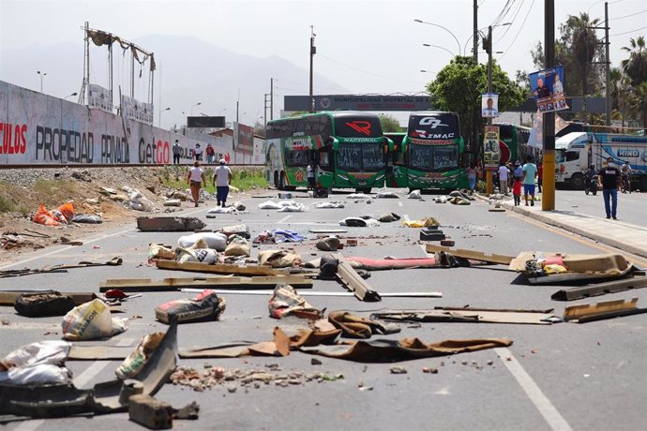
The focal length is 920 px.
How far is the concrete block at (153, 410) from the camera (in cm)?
576.2
